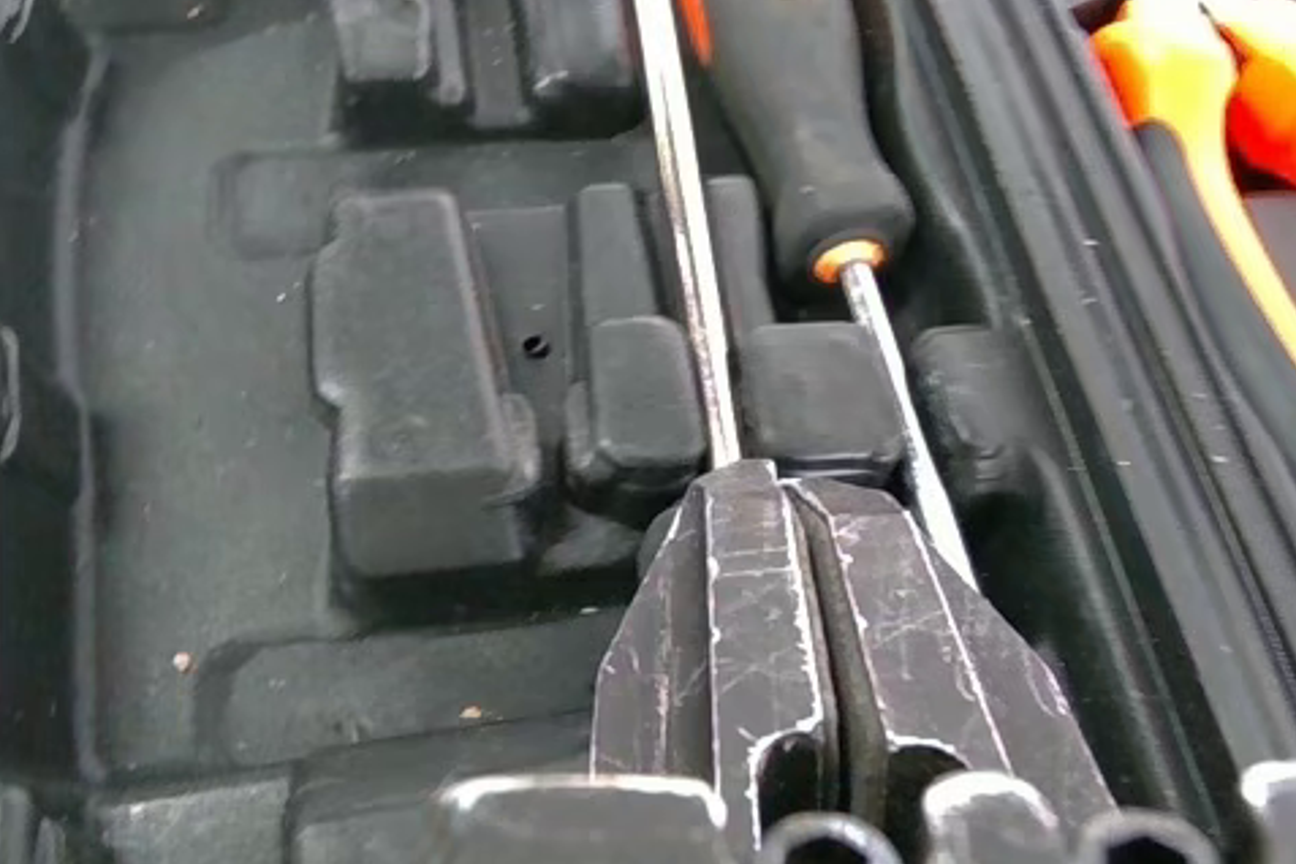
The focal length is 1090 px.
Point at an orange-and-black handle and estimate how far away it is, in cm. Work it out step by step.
Position in the image: (772, 44)
Edges: (710, 78), (858, 32)
Apparent size = sqrt((858 - 710)**2 + (78 - 32)**2) = 155 px
Physical size ~ 2.2 cm
Distance = focal length * physical size / apparent size = 1090 * 2.2 / 155 = 15.5 cm
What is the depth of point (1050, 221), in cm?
13.9
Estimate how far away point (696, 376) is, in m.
0.129
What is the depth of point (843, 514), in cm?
8.5
